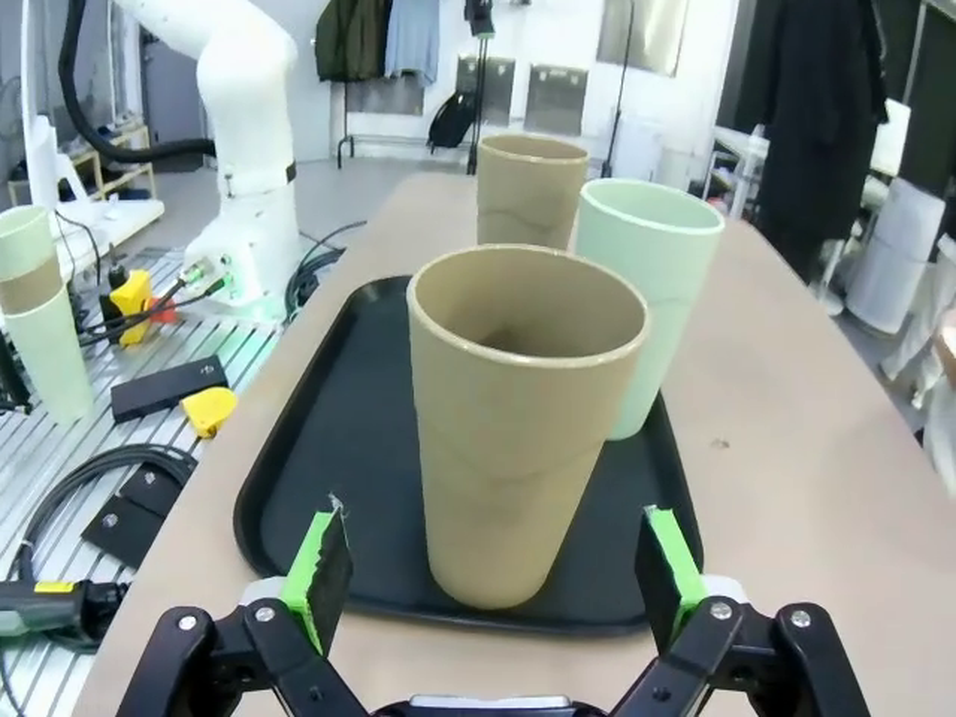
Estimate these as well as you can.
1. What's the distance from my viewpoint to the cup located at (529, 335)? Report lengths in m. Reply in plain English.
The distance between the lens and the cup located at (529, 335) is 0.238 metres.
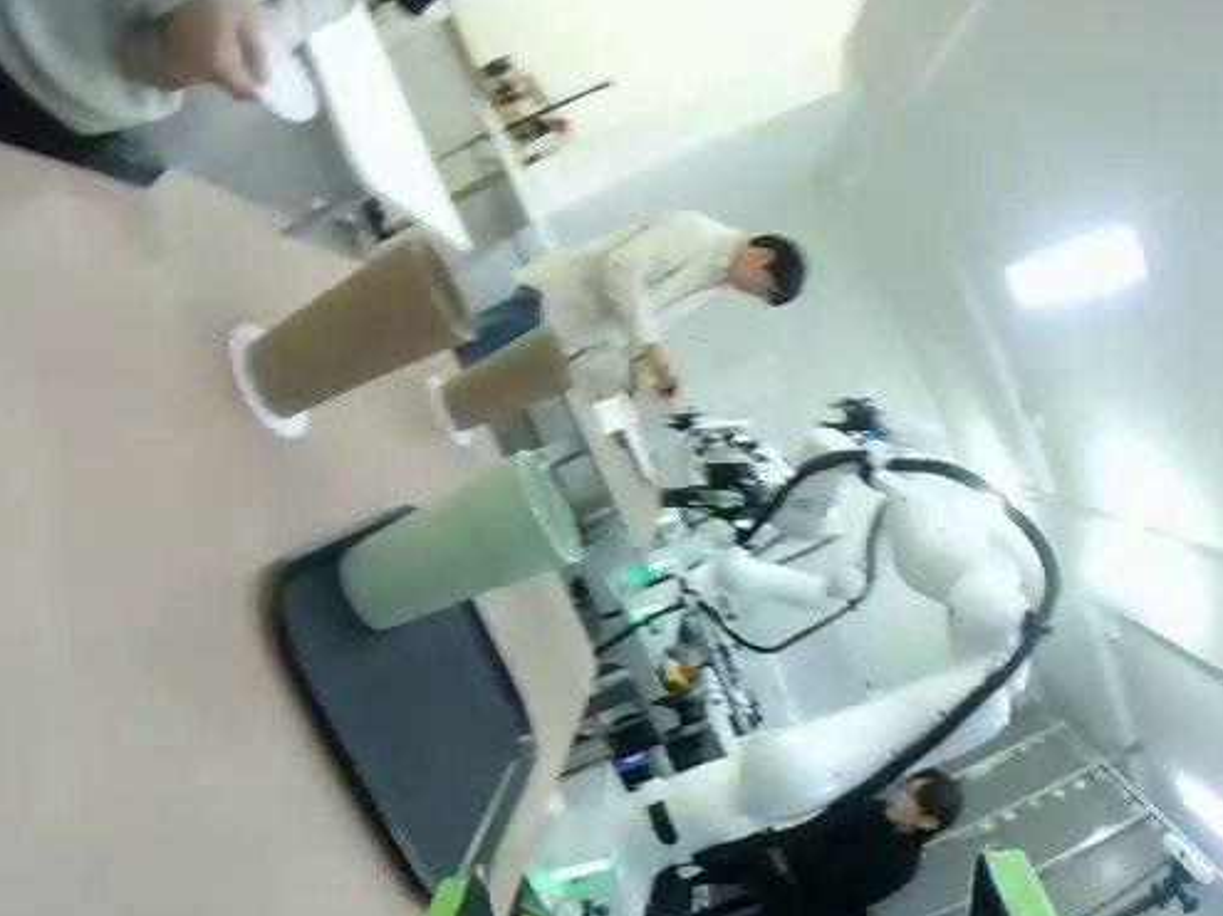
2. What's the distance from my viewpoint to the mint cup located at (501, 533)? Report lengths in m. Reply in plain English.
The distance between the lens and the mint cup located at (501, 533) is 0.590 metres.
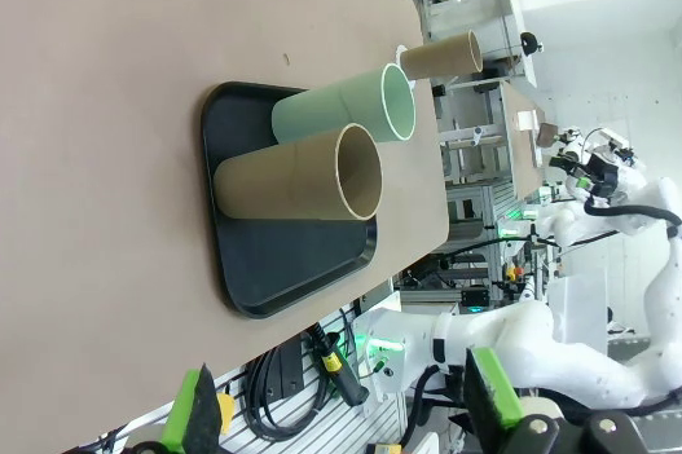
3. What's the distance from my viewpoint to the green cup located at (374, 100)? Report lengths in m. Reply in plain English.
The distance between the lens and the green cup located at (374, 100) is 0.477 metres.
